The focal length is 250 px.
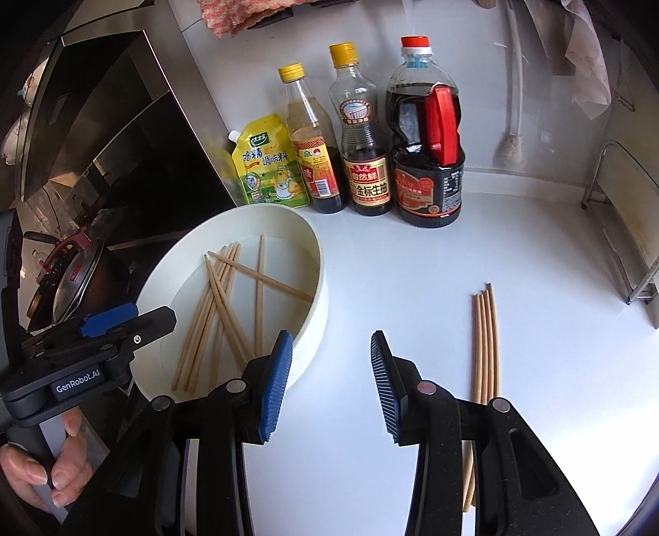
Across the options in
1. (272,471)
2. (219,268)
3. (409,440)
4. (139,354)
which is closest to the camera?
(409,440)

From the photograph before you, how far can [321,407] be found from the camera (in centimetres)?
23.7

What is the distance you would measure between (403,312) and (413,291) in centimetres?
3.1

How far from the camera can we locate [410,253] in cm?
32.6

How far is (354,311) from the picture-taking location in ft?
0.970

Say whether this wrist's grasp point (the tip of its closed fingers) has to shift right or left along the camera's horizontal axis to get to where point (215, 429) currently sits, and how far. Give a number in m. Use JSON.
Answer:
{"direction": "left", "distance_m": 0.033}

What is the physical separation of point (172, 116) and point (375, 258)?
15.26 inches

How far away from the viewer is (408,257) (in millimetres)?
324

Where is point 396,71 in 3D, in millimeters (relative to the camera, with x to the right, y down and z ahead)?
(76, -244, 212)

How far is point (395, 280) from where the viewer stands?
0.307 metres

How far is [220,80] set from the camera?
0.295 metres

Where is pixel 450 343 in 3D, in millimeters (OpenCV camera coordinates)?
(127, 66, 243)

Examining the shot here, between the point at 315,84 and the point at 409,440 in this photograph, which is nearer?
the point at 409,440

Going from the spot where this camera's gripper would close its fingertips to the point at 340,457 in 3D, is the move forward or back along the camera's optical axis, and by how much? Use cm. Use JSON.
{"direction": "forward", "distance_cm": 7.2}

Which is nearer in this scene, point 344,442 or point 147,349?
point 344,442

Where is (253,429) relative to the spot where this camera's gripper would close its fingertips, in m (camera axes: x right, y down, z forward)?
(-0.024, 0.007, -0.066)

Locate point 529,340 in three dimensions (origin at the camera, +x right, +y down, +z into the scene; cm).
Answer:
(22.1, 6.6, 21.3)

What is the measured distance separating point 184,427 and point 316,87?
408mm

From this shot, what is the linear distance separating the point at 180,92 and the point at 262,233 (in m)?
0.279

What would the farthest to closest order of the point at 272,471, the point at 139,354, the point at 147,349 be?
the point at 147,349
the point at 139,354
the point at 272,471

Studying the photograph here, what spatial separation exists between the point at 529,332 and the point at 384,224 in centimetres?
25.3

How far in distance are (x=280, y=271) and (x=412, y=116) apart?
10.02 inches

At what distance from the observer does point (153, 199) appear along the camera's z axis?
442 mm

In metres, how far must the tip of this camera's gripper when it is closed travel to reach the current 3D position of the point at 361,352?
0.143

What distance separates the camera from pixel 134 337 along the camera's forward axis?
0.113 m

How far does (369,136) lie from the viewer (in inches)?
11.23

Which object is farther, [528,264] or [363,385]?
[528,264]
